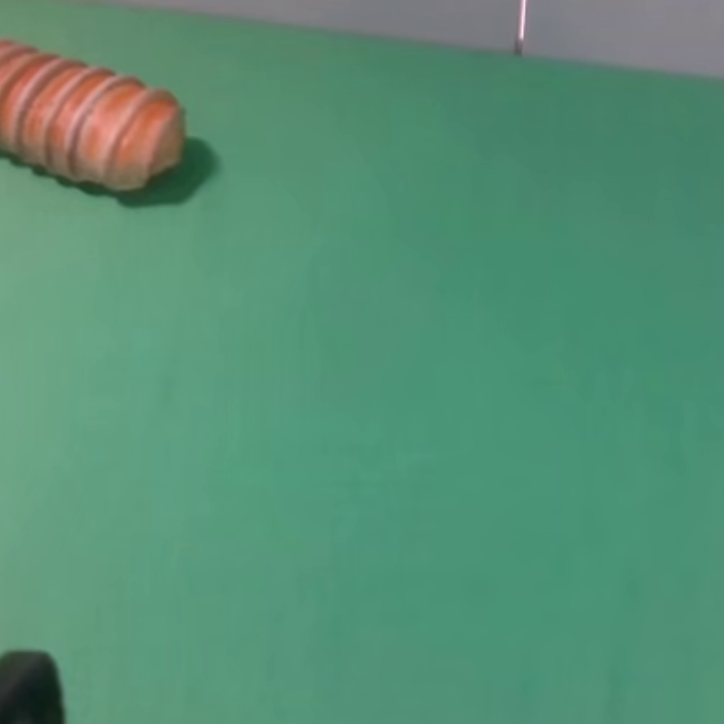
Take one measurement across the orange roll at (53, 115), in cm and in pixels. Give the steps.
Physical size ≈ 5.7 cm
Edges: (39, 166), (70, 61)
Apparent size = √((70 - 39)² + (166 - 61)²) = 109 px
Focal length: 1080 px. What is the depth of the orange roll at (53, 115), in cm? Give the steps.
Depth = focal length × physical size / apparent size = 1080 × 5.7 / 109 = 56.5 cm
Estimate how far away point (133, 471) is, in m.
0.452
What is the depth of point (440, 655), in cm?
39.8
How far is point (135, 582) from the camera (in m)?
0.418
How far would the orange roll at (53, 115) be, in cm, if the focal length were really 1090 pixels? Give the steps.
Depth = focal length × physical size / apparent size = 1090 × 5.7 / 109 = 57.0 cm
